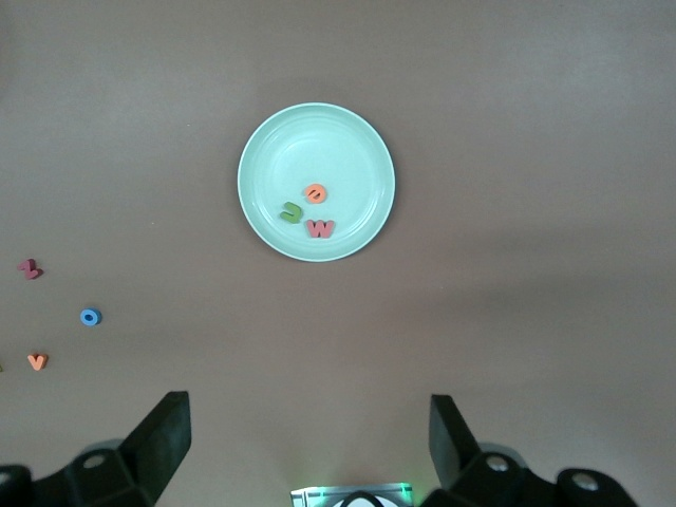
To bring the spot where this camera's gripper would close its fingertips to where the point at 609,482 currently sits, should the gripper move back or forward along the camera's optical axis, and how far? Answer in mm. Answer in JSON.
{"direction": "back", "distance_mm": 67}

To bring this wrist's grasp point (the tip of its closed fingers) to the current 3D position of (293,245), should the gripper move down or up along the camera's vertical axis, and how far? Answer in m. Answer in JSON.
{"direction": "up", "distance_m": 0.072}

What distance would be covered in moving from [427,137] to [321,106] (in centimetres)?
14.1

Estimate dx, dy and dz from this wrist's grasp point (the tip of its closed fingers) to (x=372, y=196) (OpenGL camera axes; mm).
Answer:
(52, 136, -373)

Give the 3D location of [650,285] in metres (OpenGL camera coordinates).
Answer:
(0.437, -0.043, -0.571)

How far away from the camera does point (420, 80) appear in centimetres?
50.8

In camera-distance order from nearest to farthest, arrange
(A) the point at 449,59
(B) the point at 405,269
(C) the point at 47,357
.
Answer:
(A) the point at 449,59 < (B) the point at 405,269 < (C) the point at 47,357

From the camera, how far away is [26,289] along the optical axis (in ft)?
1.907

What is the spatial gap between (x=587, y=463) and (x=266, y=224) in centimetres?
62.6

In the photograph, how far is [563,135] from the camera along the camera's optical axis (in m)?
0.522

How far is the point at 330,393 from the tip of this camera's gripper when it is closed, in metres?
0.479

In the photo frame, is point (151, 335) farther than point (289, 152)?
Yes

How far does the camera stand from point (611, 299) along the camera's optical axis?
57.7 centimetres

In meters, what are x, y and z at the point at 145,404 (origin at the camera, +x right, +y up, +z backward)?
(-0.302, -0.230, -0.627)

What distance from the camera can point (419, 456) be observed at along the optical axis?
0.646 meters

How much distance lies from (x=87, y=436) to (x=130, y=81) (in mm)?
542

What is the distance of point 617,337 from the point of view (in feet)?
1.939

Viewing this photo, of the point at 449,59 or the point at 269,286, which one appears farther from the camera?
the point at 269,286

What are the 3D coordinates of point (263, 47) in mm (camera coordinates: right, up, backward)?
(-95, 256, -500)

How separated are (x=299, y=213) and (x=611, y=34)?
17.41 inches

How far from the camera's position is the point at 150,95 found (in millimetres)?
514

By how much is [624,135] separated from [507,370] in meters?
0.356

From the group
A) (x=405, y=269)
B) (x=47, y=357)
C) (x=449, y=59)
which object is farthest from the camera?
(x=47, y=357)

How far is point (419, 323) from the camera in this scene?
23.18 inches

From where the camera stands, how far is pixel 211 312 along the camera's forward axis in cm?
58.8

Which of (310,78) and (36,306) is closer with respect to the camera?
(310,78)

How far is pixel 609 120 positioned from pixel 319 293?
44.1 centimetres
